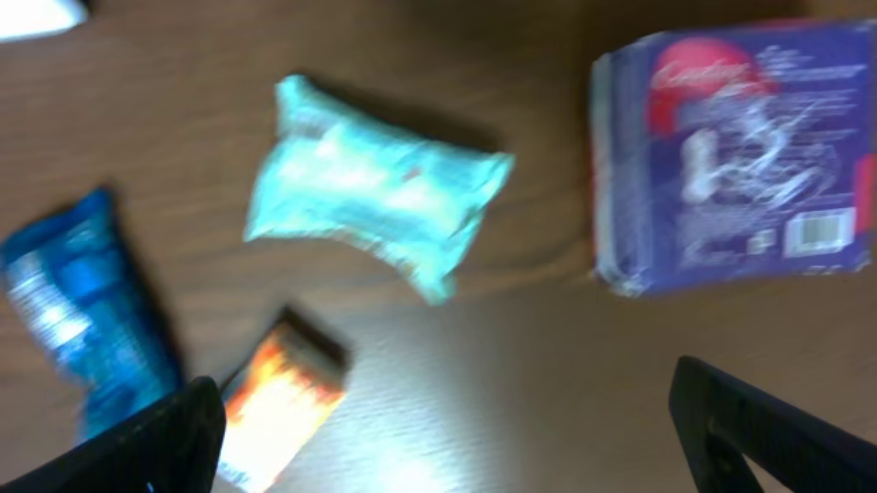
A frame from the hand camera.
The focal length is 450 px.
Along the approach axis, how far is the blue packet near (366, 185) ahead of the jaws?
In the pointing direction, the distance still to close between the jaws and the blue packet near (366, 185) is 14.1 centimeters.
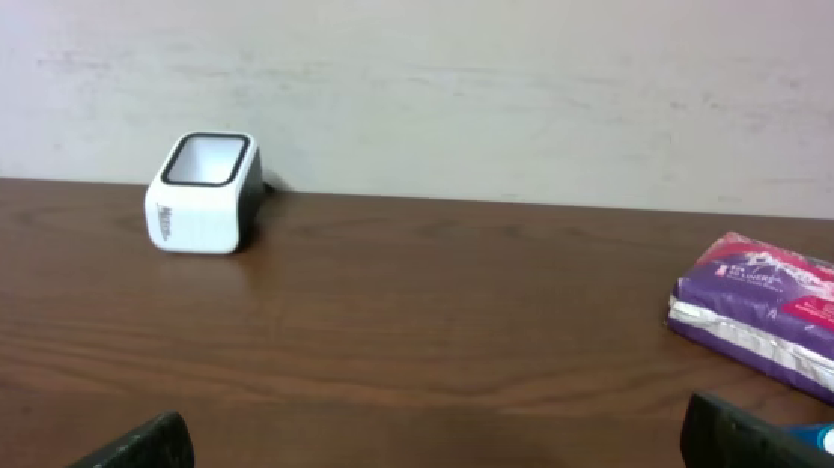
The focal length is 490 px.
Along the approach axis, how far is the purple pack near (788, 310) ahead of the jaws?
In the pointing direction, the distance still to close between the jaws and the purple pack near (788, 310) is 22.6 centimeters.
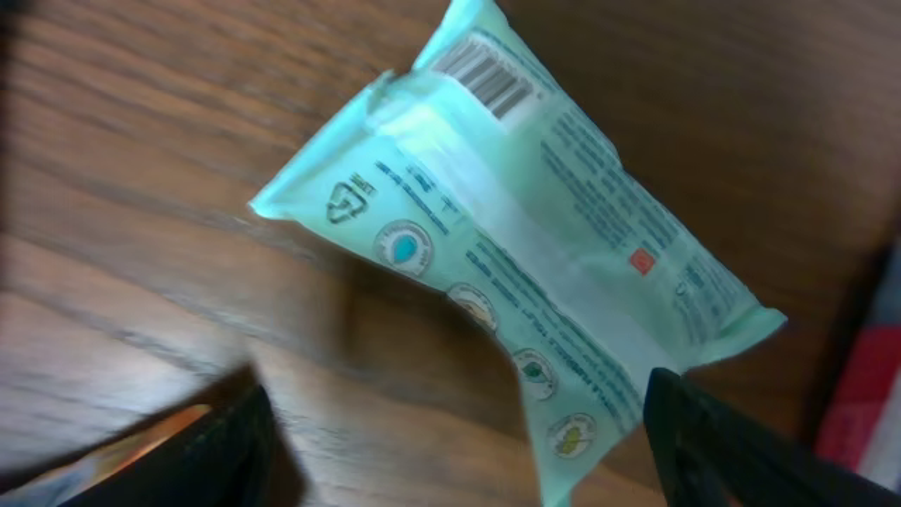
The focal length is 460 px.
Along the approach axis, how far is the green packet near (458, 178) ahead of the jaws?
In the pointing direction, the distance still to close between the jaws and the green packet near (458, 178) is 2.8 centimeters.
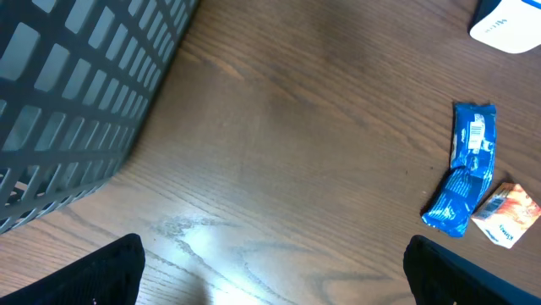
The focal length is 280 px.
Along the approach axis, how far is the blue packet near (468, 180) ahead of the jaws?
In the pointing direction, the distance still to close between the jaws and the blue packet near (468, 180) is 24.6 centimeters.
